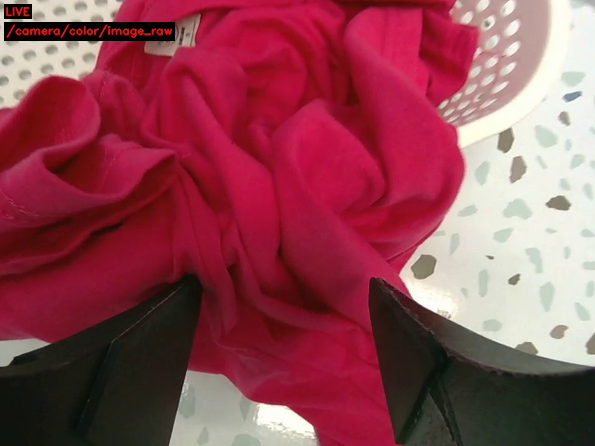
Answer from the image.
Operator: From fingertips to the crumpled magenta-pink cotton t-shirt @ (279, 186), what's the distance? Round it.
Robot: about 4 centimeters
